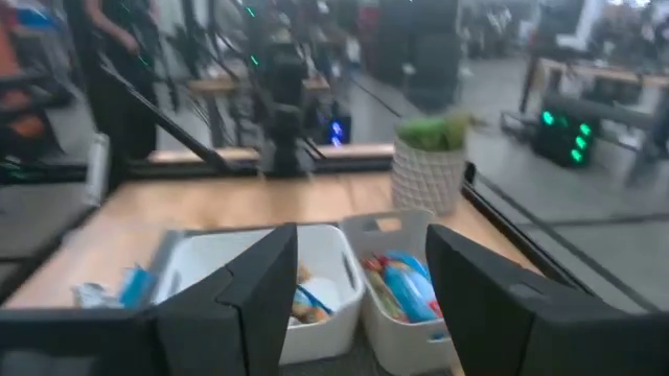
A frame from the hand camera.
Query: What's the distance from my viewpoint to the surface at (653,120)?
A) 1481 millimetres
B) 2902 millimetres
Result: B
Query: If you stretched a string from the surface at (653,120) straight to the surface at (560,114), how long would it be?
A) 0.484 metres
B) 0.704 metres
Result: B
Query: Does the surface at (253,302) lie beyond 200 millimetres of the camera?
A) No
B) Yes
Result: A
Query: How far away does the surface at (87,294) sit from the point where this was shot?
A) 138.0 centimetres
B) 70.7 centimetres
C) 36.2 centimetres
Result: C
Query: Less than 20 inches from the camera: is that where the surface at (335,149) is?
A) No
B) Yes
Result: A
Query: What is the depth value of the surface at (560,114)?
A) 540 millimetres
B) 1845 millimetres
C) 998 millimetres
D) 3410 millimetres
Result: D
